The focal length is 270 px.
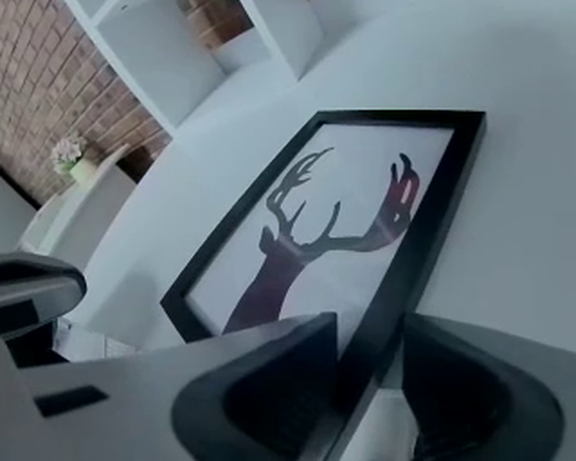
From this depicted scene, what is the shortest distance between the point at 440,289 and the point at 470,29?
30.8cm

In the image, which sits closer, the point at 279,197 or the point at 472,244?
the point at 472,244

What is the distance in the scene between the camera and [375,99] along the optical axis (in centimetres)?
22.2

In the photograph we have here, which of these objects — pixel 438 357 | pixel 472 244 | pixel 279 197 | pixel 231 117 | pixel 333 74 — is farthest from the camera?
pixel 231 117

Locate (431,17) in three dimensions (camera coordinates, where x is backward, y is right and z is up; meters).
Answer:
(-0.281, 0.191, 0.312)

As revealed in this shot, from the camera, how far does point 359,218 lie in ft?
0.454

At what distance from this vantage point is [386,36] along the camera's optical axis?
0.307m

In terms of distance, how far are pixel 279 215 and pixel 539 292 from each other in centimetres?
14.2

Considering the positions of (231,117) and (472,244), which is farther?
(231,117)

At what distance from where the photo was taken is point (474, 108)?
0.483ft

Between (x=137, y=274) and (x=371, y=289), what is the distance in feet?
0.817

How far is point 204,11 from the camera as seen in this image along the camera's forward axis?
1.869 ft

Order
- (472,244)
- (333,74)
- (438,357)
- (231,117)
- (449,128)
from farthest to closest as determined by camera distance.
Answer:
(231,117)
(333,74)
(449,128)
(472,244)
(438,357)

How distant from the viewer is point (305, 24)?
1.326ft

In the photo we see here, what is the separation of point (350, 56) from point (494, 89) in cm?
23.2

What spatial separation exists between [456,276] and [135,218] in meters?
0.391

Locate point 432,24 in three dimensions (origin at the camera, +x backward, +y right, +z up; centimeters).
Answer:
(-26.3, 18.0, 27.9)

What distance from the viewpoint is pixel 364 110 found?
183 millimetres

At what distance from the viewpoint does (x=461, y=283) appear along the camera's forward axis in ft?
0.340

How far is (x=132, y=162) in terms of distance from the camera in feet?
3.777

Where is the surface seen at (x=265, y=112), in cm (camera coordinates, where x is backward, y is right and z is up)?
(-34.1, -3.5, 15.1)

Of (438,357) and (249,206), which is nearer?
(438,357)

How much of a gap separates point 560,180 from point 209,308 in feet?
0.692
